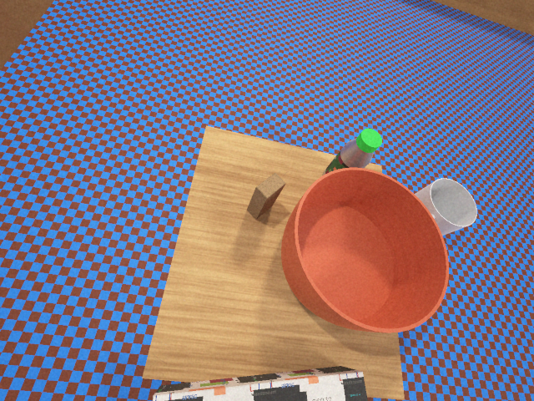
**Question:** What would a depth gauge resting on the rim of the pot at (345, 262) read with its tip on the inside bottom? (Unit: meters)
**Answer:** 0.088

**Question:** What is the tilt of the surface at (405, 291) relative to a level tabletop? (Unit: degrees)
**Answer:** 81

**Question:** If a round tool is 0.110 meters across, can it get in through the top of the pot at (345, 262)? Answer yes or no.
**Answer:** Yes.

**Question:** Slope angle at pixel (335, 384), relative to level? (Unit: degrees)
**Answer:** 0

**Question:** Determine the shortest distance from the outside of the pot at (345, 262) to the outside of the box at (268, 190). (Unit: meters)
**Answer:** 0.026

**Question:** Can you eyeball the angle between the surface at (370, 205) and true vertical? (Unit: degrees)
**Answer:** 9

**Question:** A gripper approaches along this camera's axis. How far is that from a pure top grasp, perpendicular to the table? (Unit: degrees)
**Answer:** 28

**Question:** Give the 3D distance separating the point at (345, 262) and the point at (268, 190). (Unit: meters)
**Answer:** 0.162

